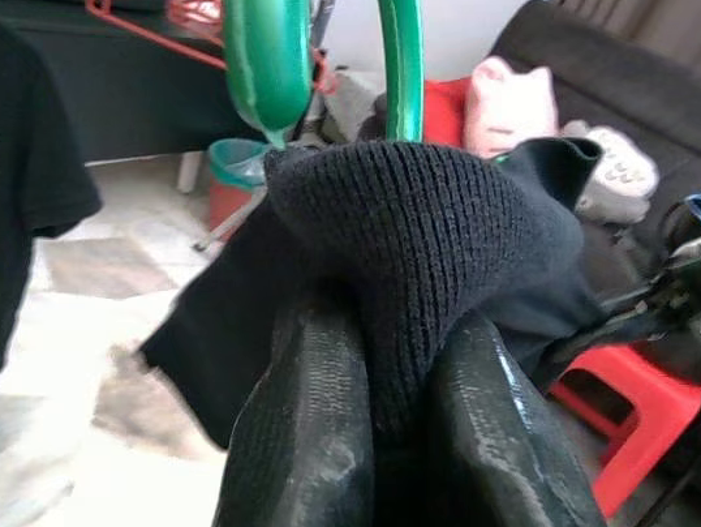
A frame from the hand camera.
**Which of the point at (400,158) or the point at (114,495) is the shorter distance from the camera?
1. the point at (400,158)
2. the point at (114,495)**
1. the point at (400,158)

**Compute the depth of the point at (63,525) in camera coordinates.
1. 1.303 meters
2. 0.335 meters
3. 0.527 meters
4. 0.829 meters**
4. 0.829 meters

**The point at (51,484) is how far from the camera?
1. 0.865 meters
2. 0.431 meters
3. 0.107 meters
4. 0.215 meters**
1. 0.865 meters

